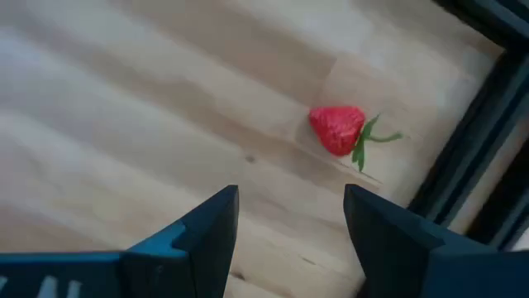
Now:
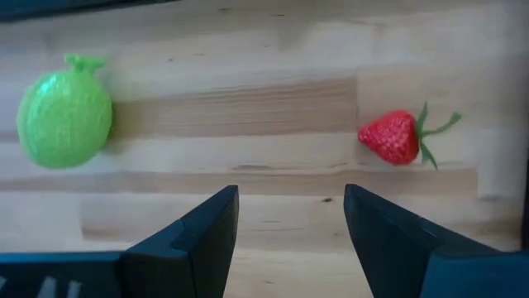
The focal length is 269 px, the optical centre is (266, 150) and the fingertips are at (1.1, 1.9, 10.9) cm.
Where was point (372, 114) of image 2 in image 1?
[331, 99]
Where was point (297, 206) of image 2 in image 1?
[221, 150]
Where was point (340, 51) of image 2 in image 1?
[336, 27]
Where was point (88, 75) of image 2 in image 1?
out of view
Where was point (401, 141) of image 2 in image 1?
[348, 132]
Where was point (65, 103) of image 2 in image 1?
out of view
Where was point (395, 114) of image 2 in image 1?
[353, 108]
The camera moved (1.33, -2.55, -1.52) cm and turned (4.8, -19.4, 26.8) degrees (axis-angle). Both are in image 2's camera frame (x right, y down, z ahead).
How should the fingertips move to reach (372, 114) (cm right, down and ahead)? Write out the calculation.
In image 1: (331, 99)
Lens distortion: small
With the camera's turn undone = (331, 99) rotated by (-4.8, 19.4, -26.8) degrees = (404, 67)
Parallax in y = 67 - 114 = -47 px
Pixels from centre = 67 - 150 = -83 px
Depth = (focal length * move down - pixels from centre * move ahead) / parallax = (269 * (-2.55) - (-83) * (-1.52)) / (-47) = (-685.95 - 126.16) / (-47) = -812.11 / (-47) = 17.3 cm
Right of the camera = (x - centre x) * depth / focal length = (372 - 266) * 17.3 / 269 = 6.8 cm
Down from the camera = (y - centre y) * depth / focal length = (114 - 150) * 17.3 / 269 = -2.3 cm
From the fingertips = (right, down, depth) - fingertips = (6.8, -2.3, 17.3) - (1.1, 1.9, 10.9) = (5.7, -4.2, 6.4) cm
Is that point where the fingertips would close? no
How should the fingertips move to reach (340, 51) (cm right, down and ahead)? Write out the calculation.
In image 1: (336, 27)
Lens distortion: small
With the camera's turn undone = (336, 27) rotated by (-4.8, 19.4, -26.8) degrees = (370, -1)
Parallax in y = -1 - 51 = -52 px
Pixels from centre = -1 - 150 = -151 px
Depth = (focal length * move down - pixels from centre * move ahead) / parallax = (269 * (-2.55) - (-151) * (-1.52)) / (-52) = (-685.95 - 229.52) / (-52) = -915.47 / (-52) = 17.6 cm
Right of the camera = (x - centre x) * depth / focal length = (340 - 266) * 17.6 / 269 = 4.8 cm
Down from the camera = (y - centre y) * depth / focal length = (51 - 150) * 17.6 / 269 = -6.5 cm
From the fingertips = (right, down, depth) - fingertips = (4.8, -6.5, 17.6) - (1.1, 1.9, 10.9) = (3.7, -8.4, 6.7) cm
Is that point where the fingertips would close? no
